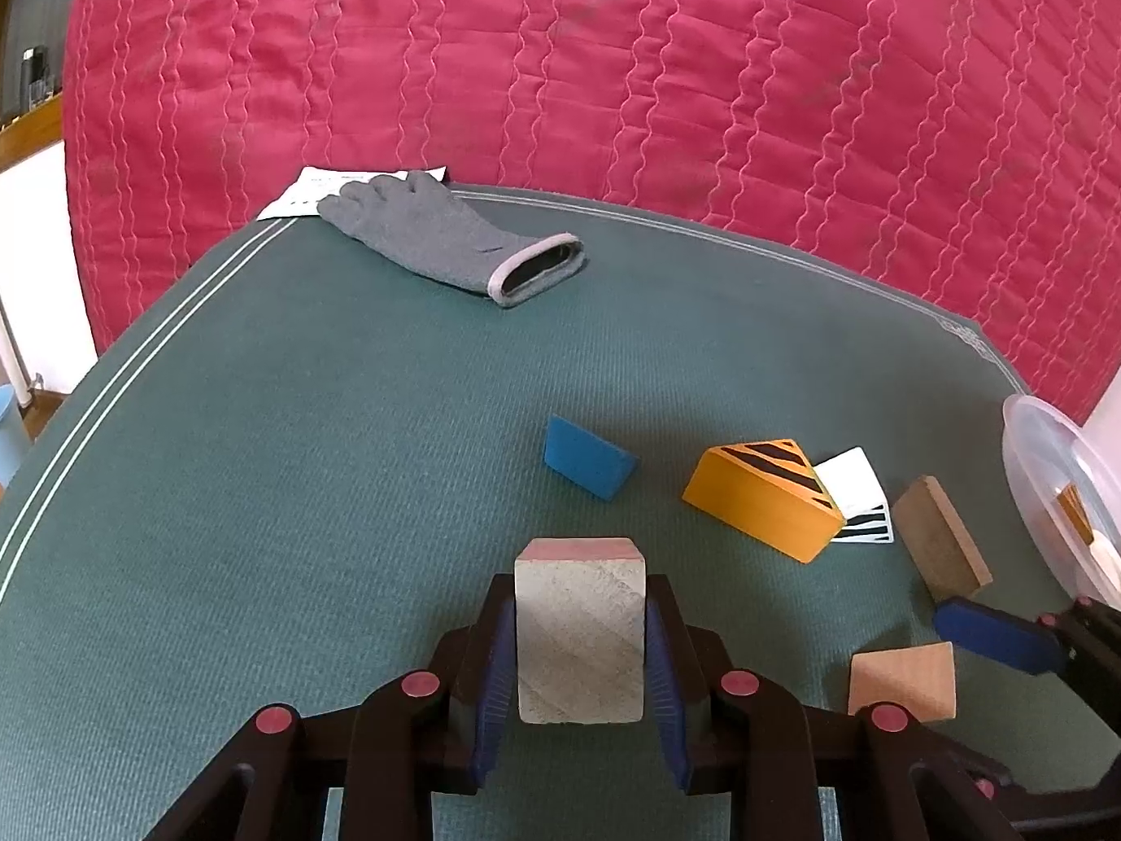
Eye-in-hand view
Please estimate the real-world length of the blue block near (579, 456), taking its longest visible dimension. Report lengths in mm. About 32mm
